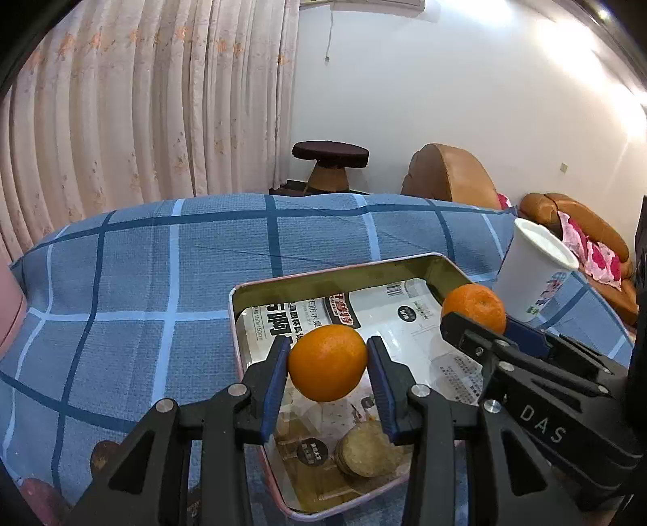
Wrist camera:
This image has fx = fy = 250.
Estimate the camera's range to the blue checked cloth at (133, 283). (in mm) 195
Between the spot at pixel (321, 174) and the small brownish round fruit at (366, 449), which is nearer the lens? small brownish round fruit at (366, 449)
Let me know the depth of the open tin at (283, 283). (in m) 0.181
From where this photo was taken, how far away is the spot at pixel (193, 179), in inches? 46.0
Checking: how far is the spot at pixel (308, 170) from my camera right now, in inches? 92.4
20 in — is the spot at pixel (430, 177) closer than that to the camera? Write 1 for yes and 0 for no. 0
